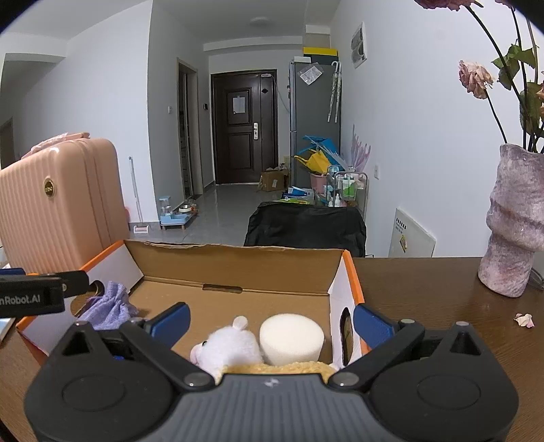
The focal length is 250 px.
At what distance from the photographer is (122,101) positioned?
197.8 centimetres

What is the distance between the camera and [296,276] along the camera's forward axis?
32.0cm

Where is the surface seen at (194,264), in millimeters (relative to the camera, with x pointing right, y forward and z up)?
(-108, 336, -26)

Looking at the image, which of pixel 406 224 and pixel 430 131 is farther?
pixel 406 224

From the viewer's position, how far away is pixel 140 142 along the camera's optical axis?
2199 millimetres

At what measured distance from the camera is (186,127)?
3.250 m

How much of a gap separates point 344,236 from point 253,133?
12.369 feet

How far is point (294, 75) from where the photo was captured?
89.38 inches

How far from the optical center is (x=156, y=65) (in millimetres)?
1991

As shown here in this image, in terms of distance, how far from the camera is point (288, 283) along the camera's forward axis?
326mm

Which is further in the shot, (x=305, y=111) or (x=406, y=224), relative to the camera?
(x=305, y=111)

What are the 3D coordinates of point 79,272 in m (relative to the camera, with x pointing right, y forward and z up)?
(-0.149, 0.153, -0.021)

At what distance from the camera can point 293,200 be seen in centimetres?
248.5

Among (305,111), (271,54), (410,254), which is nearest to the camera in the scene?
(410,254)

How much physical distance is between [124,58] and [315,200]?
2.571 meters

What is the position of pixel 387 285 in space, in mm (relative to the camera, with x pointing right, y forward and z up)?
(170, 346, -59)

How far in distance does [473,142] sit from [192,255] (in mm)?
858

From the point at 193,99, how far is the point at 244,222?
222.5 centimetres

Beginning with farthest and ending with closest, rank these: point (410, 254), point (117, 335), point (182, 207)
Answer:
point (182, 207) → point (410, 254) → point (117, 335)

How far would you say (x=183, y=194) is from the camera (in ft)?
10.684

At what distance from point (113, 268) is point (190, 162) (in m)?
3.552

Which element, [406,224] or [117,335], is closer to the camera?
[117,335]

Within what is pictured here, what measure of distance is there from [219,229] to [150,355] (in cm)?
264.8
